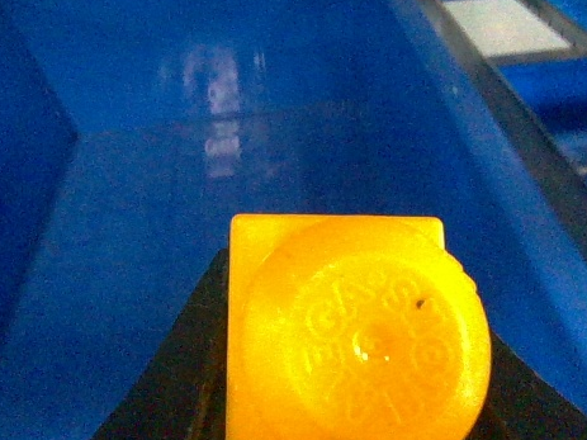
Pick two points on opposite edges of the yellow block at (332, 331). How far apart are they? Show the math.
Physical size ≈ 3.3 cm
Opposite edges: (228, 331), (488, 331)
Size in pixels = 488 - 228 = 260 px
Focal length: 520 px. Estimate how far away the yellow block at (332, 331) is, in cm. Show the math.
Distance from the camera = focal length · physical size / size in pixels = 520 · 3.3 / 260 = 6.6 cm
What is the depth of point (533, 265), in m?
0.18
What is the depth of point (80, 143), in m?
0.55
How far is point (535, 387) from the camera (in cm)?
6.6
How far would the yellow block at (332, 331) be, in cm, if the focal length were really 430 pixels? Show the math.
Distance from the camera = focal length · physical size / size in pixels = 430 · 3.3 / 260 = 5.5 cm
